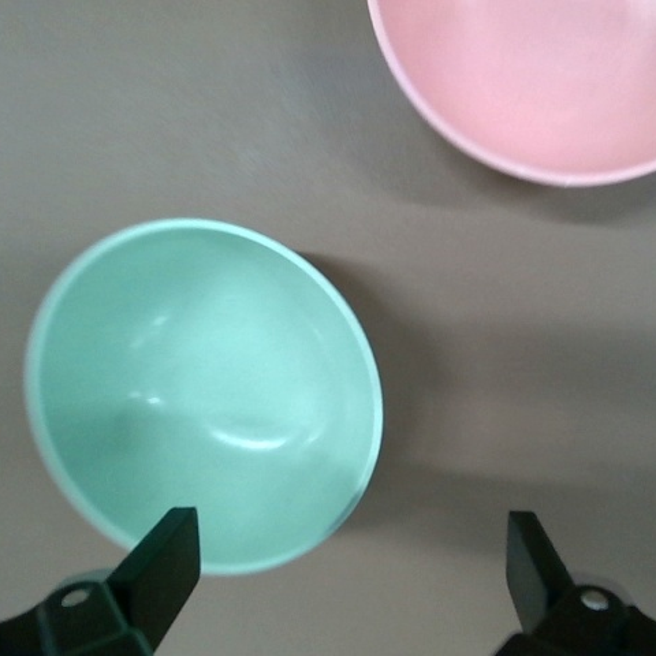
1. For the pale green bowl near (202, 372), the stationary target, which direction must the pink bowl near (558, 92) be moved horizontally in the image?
left
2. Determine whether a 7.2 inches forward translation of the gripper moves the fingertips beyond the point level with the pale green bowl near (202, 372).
Yep.
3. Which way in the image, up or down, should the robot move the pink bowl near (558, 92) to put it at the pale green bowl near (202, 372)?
down
